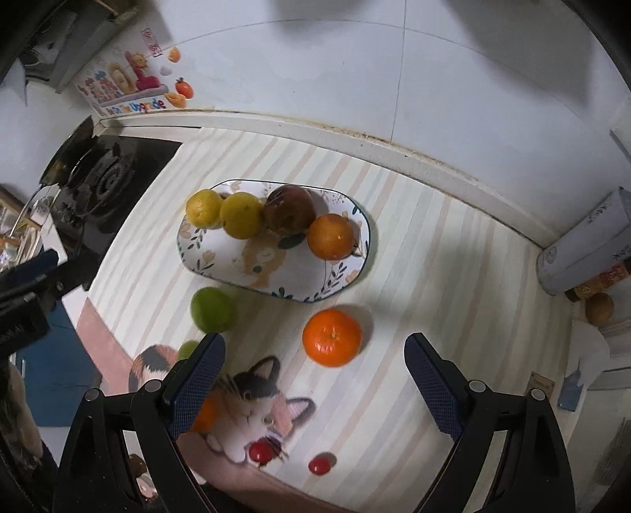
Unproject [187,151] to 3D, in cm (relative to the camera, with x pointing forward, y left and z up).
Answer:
(43.8, 27.7, 25.5)

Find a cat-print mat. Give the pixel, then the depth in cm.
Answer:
[252,399], 26.7 cm

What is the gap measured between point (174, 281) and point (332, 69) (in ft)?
1.256

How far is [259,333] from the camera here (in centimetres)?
29.5

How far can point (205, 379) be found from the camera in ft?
0.287

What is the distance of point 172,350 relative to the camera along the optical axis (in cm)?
29.8

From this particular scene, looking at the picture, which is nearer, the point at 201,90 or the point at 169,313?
the point at 169,313

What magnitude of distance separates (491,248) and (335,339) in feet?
0.894

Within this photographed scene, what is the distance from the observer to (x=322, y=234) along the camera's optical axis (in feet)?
0.880

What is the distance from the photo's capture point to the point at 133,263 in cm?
35.8

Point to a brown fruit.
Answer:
[599, 309]

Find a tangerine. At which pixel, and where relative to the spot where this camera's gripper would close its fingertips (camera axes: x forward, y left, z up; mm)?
(331, 337), offset (109, -17, -33)

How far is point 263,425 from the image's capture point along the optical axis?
254mm

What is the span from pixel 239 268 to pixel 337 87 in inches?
11.32

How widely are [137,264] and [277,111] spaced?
370 millimetres

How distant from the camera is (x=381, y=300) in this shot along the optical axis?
29.3 centimetres

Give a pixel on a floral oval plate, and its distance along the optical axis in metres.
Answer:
(221, 272), 0.308 metres

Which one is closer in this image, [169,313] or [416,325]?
[416,325]

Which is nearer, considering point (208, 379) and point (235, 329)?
point (208, 379)

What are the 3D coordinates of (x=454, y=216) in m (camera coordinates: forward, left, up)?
(0.319, -0.211, 0.078)

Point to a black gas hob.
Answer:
(103, 178)

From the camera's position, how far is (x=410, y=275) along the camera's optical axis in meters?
0.299

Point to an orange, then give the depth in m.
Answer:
[331,236], 0.266 m
